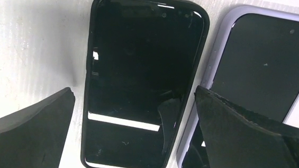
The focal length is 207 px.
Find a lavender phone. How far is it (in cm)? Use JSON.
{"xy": [257, 74], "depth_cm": 14.7}
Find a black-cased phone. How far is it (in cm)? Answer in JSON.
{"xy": [144, 80], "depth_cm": 15.0}
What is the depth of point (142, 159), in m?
0.18
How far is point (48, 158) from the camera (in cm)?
10.6
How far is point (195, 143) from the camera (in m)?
0.17
